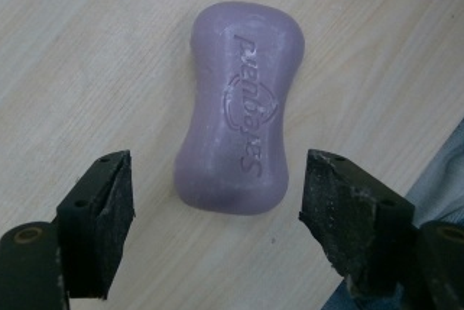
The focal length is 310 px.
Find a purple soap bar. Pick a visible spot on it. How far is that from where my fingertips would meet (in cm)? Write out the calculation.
Where the fingertips would meet: pixel (220, 170), depth ≈ 11.4 cm
Purple soap bar: pixel (247, 39), depth ≈ 12.8 cm
Forward = object depth - fingertip depth = 12.8 - 11.4 = 1.4 cm
Right of the fingertips ≈ 1.2 cm
Down from the fingertips ≈ -5.2 cm
Distance = √(forward² + right² + down²) = √(1.4² + 1.2² + (-5.2)²) = 5.5 cm
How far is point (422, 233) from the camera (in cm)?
6.4
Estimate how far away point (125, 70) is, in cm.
15.6
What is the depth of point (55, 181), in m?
0.153
